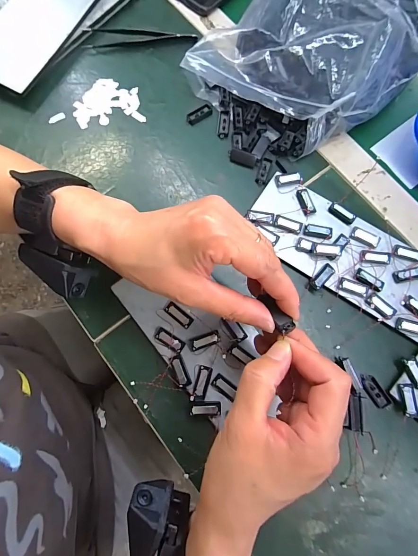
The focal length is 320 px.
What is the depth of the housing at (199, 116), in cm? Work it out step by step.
Endpoints: (186, 122), (211, 108)
Real size: about 3.1 cm
Size in the image = sqrt((211 - 186)^2 + (122 - 108)^2) = 29 px
Distance = focal length * real size / size in the image = 320 * 3.1 / 29 = 34.2 cm
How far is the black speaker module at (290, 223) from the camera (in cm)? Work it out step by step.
Endpoints: (274, 219), (301, 230)
Real size: about 2.8 cm
Size in the image = sqrt((301 - 274)^2 + (230 - 219)^2) = 29 px
Distance = focal length * real size / size in the image = 320 * 2.8 / 29 = 30.9 cm
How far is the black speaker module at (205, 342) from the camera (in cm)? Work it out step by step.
Endpoints: (190, 346), (219, 336)
Real size: about 2.8 cm
Size in the image = sqrt((219 - 190)^2 + (346 - 336)^2) = 31 px
Distance = focal length * real size / size in the image = 320 * 2.8 / 31 = 28.9 cm
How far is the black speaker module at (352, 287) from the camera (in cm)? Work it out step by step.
Endpoints: (338, 282), (367, 292)
Real size: about 2.9 cm
Size in the image = sqrt((367 - 338)^2 + (292 - 282)^2) = 31 px
Distance = focal length * real size / size in the image = 320 * 2.9 / 31 = 29.9 cm
